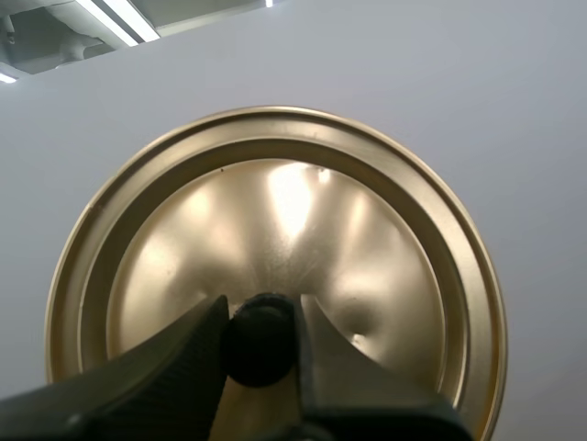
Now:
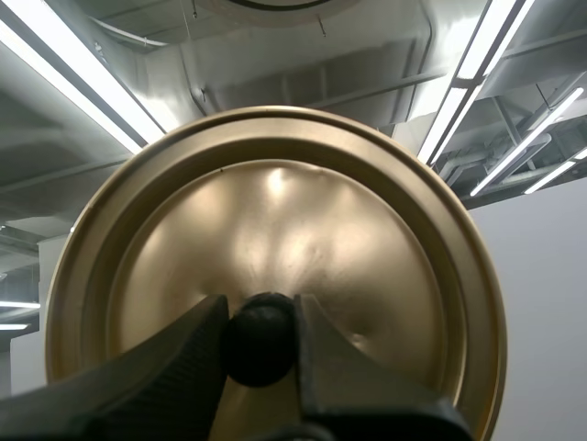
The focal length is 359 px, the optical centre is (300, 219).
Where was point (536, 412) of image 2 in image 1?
[491, 203]
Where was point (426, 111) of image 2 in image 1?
out of view
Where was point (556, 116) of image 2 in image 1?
out of view
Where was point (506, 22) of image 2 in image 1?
out of view
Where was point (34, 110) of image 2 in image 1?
out of view
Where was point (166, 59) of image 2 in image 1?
out of view
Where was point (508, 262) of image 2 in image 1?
[493, 28]
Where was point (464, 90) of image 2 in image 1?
out of view
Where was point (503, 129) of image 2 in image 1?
out of view
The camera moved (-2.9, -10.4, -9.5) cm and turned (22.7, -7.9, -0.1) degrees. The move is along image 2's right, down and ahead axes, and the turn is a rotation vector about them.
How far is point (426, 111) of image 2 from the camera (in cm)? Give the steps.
In image 1: out of view, so can't triangulate
Estimated depth ≈ 258.5 cm
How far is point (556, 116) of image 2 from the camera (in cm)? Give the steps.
In image 1: out of view, so can't triangulate
Estimated depth ≈ 305.0 cm
